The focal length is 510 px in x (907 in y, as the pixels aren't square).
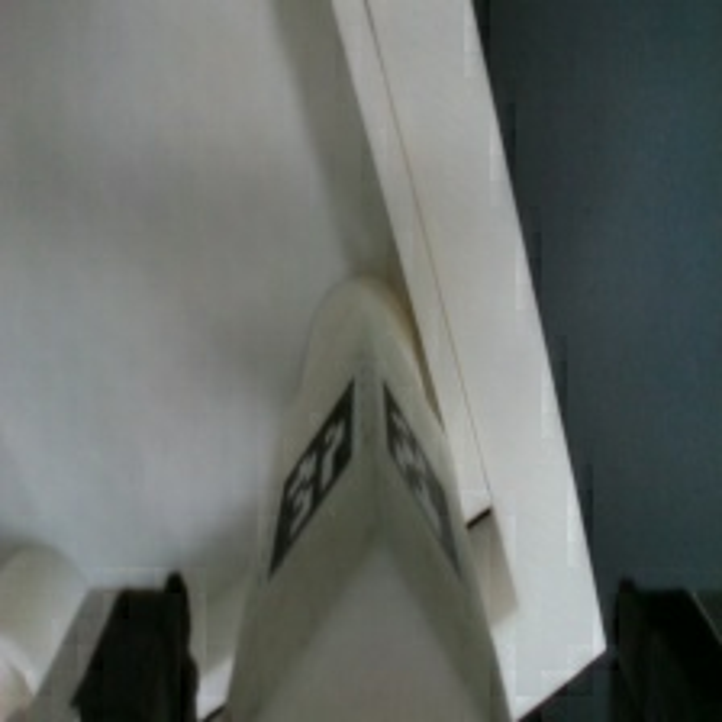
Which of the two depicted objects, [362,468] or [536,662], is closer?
[362,468]

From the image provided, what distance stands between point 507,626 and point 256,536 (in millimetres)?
79

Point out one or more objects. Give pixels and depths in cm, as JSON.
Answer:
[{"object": "tagged white leg", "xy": [362, 485], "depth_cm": 7.4}, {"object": "white slab", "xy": [162, 259], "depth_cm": 14.7}]

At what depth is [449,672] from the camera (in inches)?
2.63

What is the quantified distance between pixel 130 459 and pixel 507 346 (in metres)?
0.115

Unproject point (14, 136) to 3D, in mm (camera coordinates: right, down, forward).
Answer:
(-97, -34, 140)

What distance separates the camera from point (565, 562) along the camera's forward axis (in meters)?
0.138

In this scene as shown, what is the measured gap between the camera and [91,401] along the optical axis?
6.10 inches

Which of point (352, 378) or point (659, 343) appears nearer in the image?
point (352, 378)

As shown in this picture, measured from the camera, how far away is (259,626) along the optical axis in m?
0.079

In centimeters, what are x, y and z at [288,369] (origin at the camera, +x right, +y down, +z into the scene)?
(-2.4, 0.2, 15.5)

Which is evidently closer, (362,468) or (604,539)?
(362,468)

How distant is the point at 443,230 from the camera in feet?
0.393

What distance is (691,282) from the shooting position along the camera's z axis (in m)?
0.154

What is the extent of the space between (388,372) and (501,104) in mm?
70

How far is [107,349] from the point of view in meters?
0.152

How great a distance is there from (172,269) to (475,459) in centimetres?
9.1

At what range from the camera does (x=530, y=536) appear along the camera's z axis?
13.6cm
